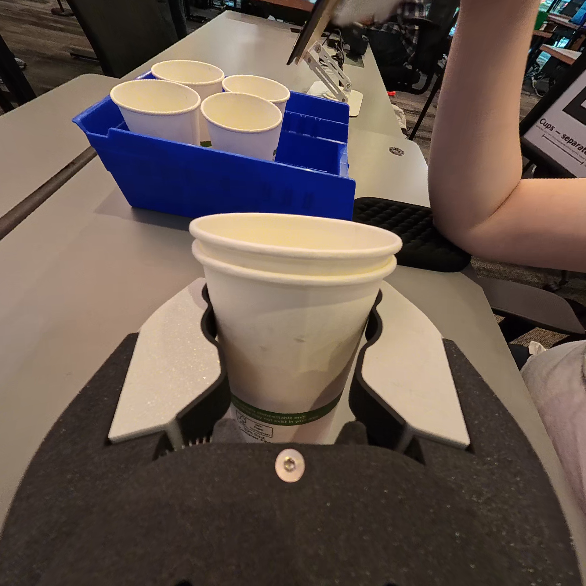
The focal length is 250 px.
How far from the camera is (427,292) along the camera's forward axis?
1.039ft

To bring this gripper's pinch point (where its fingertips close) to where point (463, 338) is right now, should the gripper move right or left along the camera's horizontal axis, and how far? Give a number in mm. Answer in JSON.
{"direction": "right", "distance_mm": 197}

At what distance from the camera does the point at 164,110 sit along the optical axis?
30.3 centimetres

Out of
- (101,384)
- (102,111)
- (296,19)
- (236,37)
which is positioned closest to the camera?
(101,384)

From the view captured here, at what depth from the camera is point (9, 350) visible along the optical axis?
0.206 metres

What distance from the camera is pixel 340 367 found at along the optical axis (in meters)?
0.104

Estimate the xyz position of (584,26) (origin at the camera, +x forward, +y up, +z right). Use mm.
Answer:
(2869, 3115, 3396)

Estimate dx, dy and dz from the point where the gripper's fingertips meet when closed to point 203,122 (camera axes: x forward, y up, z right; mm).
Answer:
(189, 223, -121)

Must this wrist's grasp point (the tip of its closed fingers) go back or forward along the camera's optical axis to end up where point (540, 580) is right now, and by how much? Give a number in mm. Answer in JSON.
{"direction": "back", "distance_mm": 105}

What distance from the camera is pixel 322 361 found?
0.313 feet

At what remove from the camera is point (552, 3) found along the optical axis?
3.327 metres

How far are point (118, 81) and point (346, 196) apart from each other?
24.63 inches

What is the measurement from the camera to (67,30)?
268.2 centimetres

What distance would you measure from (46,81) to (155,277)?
3020mm

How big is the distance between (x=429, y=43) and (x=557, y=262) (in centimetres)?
200.2

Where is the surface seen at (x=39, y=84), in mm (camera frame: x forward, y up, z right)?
(1932, 1637, -1994)

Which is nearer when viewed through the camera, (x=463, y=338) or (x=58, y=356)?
(x=58, y=356)

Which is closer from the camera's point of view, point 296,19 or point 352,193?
point 352,193

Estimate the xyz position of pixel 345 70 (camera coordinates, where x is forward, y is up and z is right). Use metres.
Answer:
(0.966, 0.875, 0.208)

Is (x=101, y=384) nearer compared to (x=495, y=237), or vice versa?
(x=101, y=384)

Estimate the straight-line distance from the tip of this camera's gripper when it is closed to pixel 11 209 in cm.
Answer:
37.5

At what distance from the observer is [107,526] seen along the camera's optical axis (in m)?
0.041

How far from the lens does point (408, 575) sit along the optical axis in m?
0.037

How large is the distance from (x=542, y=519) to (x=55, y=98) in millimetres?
748

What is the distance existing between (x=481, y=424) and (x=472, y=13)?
327 millimetres

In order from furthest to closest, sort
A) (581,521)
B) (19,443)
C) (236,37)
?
(236,37)
(581,521)
(19,443)

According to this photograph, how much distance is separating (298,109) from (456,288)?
350 millimetres
